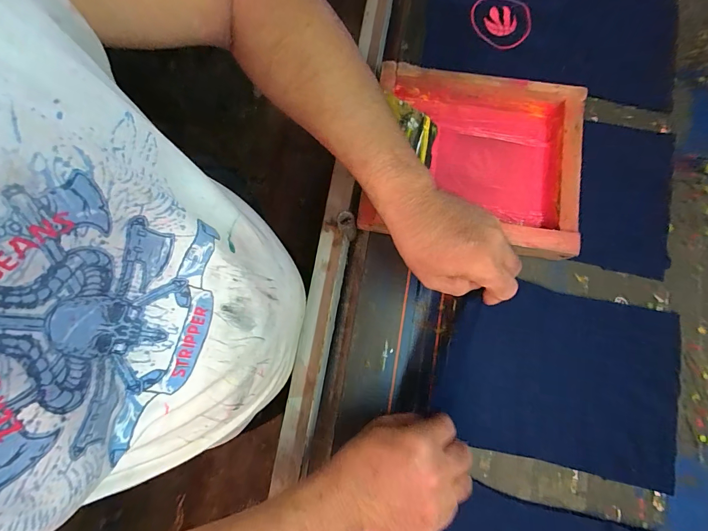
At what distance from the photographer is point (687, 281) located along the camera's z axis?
0.45 meters

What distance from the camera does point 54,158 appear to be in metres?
0.19

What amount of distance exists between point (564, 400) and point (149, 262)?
1.527ft

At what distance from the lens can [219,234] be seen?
0.973ft

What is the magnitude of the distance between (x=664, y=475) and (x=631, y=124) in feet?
1.46

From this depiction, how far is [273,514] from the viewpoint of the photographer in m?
0.30

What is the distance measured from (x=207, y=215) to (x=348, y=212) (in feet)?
0.59

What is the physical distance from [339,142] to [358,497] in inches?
12.23

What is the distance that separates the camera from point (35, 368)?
0.19 meters

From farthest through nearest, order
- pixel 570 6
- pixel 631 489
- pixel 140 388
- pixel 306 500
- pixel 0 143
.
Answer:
pixel 570 6 → pixel 631 489 → pixel 306 500 → pixel 140 388 → pixel 0 143

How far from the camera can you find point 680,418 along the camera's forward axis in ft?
1.38

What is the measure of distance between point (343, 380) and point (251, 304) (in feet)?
0.63

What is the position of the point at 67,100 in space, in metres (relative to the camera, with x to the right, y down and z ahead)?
(-0.158, -0.091, 0.198)

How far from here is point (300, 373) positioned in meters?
0.45

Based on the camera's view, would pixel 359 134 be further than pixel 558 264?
No

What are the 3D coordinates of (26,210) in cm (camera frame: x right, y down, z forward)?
(-16.6, -2.8, 18.1)

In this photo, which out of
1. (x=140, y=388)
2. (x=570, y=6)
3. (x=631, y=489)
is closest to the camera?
(x=140, y=388)

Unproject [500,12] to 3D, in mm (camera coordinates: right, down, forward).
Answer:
(212, -364, 514)

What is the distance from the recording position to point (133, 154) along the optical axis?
23.4 cm

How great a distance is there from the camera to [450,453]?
12.88 inches

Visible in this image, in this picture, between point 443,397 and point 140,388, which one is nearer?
point 140,388

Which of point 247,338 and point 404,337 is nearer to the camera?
point 247,338

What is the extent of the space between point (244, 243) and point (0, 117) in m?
0.18
